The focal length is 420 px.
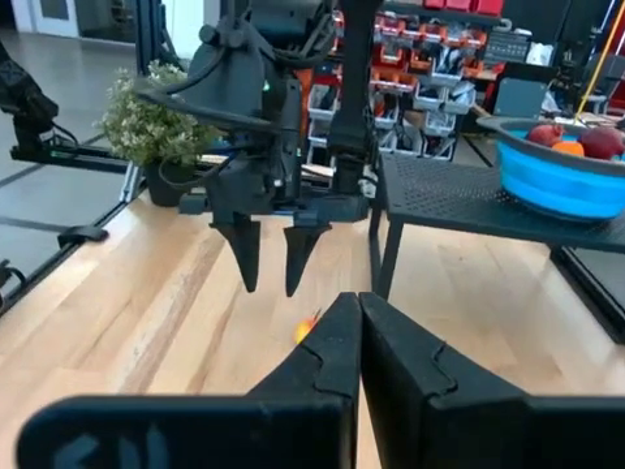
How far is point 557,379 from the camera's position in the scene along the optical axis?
0.447 m

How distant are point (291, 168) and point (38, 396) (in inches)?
11.65

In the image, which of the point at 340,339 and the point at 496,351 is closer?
the point at 340,339

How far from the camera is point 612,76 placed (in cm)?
355.7

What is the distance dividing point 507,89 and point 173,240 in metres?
2.118

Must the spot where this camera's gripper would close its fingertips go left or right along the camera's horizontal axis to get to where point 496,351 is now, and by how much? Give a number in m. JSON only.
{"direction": "right", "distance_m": 0.201}

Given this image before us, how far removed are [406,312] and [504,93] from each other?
6.736 feet

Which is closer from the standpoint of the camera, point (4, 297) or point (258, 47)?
point (258, 47)

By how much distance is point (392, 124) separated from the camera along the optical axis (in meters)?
2.382

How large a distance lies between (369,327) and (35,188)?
303.4 cm

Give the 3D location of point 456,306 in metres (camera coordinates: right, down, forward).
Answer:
(0.188, 0.094, 0.545)

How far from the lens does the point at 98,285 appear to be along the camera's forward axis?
50.1 cm

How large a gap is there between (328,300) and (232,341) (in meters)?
0.138

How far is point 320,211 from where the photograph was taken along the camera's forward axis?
371 millimetres

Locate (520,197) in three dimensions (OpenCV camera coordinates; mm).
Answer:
(254, -45, 509)

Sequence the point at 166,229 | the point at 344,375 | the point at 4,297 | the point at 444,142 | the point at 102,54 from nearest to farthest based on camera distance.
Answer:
1. the point at 344,375
2. the point at 4,297
3. the point at 166,229
4. the point at 444,142
5. the point at 102,54

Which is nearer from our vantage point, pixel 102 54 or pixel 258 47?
pixel 258 47

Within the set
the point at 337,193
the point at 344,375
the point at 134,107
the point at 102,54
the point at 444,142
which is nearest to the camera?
the point at 344,375

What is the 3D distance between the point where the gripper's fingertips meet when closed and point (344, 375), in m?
0.047

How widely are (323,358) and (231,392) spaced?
0.352 meters

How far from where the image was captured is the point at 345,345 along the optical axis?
73 millimetres

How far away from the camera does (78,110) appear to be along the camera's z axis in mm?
3373

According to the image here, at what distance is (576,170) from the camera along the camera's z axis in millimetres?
437

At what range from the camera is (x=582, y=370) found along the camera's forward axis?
46.4 centimetres

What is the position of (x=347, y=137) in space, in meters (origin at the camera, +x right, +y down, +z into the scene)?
(0.060, -0.168, 0.724)

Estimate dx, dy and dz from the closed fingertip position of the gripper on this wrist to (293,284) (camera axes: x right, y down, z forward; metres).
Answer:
(-0.029, 0.030, 0.296)

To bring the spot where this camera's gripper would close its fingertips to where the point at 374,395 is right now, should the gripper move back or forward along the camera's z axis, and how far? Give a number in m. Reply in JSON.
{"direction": "back", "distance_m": 0.024}
